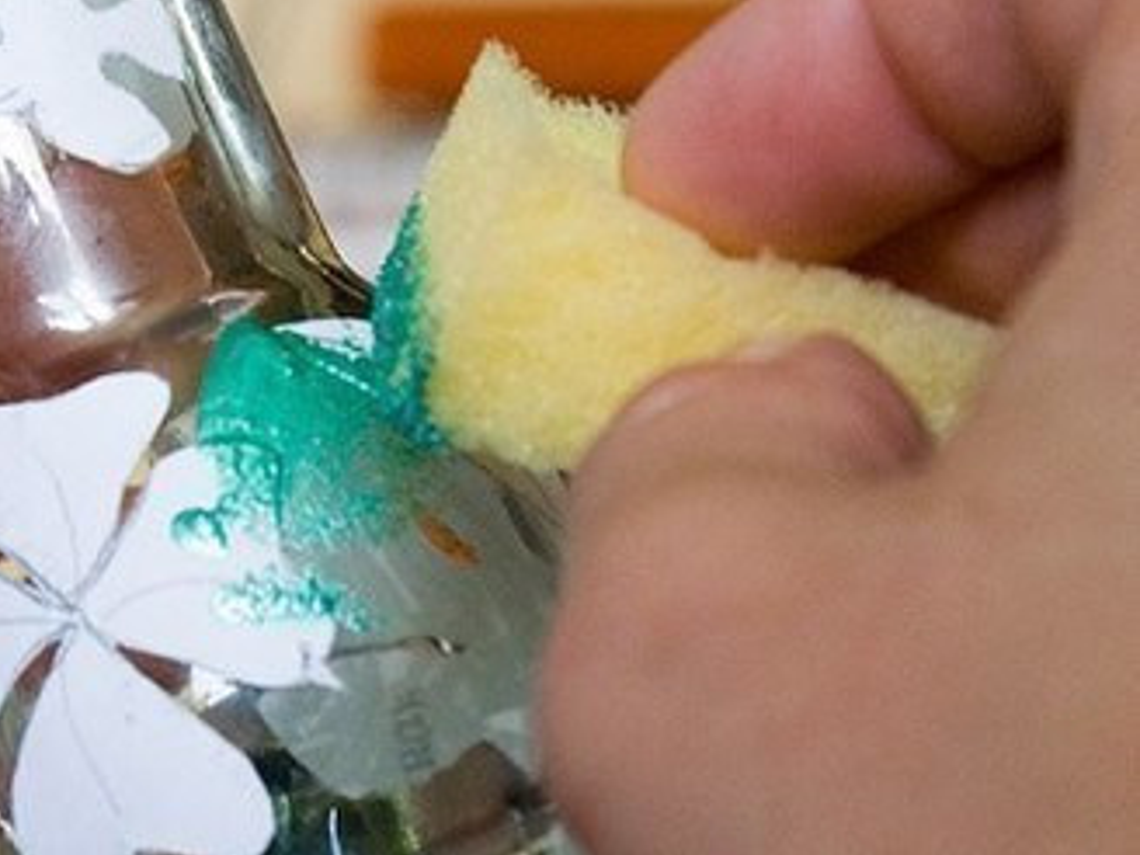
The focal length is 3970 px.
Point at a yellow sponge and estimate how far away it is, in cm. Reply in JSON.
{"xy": [609, 283], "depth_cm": 35.3}
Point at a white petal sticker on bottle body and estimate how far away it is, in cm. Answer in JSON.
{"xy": [92, 623], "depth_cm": 36.0}
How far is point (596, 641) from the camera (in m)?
0.304
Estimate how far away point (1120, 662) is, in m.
0.280
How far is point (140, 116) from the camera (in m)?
0.380
